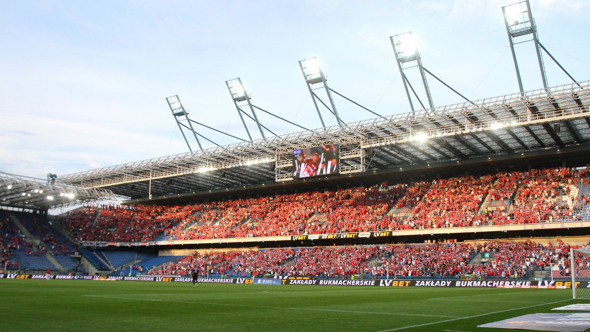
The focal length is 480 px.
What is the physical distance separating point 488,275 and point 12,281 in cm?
3616

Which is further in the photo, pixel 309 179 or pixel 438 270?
pixel 309 179

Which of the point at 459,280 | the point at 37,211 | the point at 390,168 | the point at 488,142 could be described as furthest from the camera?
the point at 37,211

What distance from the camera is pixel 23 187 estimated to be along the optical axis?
54875mm

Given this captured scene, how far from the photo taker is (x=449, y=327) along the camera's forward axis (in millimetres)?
9891

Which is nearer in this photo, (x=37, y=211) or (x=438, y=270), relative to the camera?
(x=438, y=270)

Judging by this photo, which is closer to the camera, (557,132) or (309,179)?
(557,132)

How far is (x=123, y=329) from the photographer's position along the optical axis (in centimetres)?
944

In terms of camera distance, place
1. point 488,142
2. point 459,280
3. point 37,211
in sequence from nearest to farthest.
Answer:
point 459,280 → point 488,142 → point 37,211

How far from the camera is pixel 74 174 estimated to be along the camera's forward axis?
6462 centimetres

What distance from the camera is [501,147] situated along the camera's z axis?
1848 inches

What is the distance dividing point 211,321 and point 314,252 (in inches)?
1605

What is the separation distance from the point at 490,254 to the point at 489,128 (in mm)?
10525

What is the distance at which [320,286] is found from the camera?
36.5 meters

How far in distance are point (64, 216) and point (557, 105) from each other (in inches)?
2472

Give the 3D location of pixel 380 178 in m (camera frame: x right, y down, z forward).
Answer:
(10.21, 1.47, 57.75)

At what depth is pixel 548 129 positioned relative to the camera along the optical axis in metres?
41.0

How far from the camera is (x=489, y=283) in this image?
35281 mm

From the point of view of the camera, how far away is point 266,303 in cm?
1669

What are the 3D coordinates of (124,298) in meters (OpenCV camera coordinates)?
(-6.35, 4.93, 17.92)

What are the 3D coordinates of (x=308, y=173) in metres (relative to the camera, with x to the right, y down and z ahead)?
(1.27, 0.72, 46.97)

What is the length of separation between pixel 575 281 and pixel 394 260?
16.9 metres

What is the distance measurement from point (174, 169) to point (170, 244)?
9470mm
